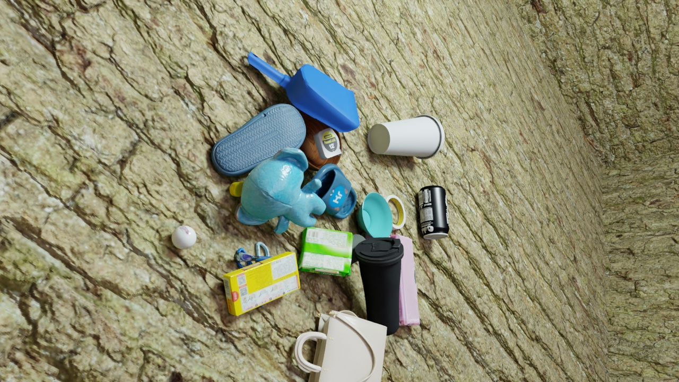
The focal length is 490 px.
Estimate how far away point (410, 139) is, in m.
1.30
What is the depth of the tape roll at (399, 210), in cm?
131.8
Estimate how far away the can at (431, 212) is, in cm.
141.9
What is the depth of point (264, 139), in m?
0.94
